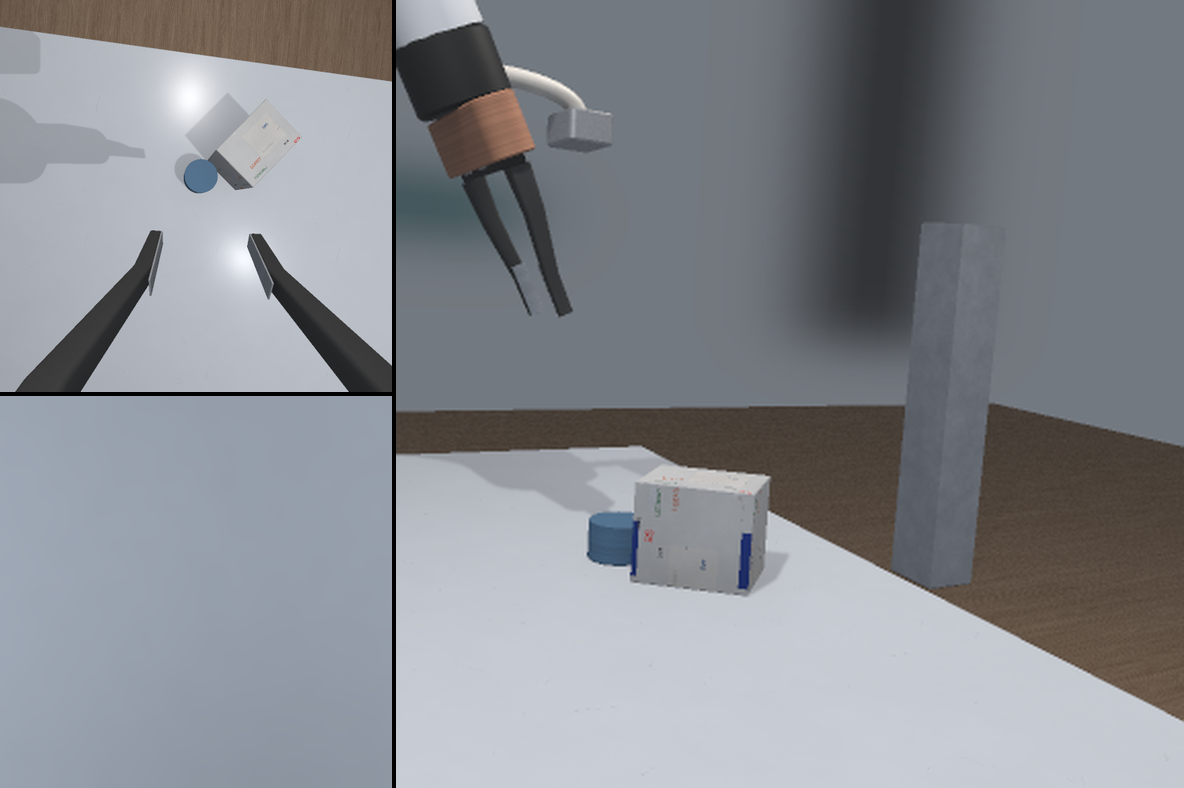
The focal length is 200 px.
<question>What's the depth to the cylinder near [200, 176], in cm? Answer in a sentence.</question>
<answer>In this image, the depth of the cylinder near [200, 176] is roughly 28.0 cm.</answer>
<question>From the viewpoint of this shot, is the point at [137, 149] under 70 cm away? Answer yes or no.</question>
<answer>yes</answer>
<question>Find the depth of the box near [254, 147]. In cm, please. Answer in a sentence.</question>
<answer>The estimated depth of the box near [254, 147] from the camera is 24.3 cm.</answer>
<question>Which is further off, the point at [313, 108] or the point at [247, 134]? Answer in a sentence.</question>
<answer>Ranking the point at [313, 108] and the point at [247, 134] by depth, the farther comes out as the point at [313, 108].</answer>
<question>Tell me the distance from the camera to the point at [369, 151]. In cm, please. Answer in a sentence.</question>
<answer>From where the picture was taken, the point at [369, 151] is about 34.0 cm away.</answer>
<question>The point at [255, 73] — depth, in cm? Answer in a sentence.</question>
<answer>The point at [255, 73] has a depth from the camera of 32.2 cm.</answer>
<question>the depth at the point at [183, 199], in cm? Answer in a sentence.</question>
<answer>Measured from the camera, the point at [183, 199] is 30.8 cm away.</answer>
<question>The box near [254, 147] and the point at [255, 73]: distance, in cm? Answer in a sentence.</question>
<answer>The actual distance between the box near [254, 147] and the point at [255, 73] is close to 15.8 cm.</answer>
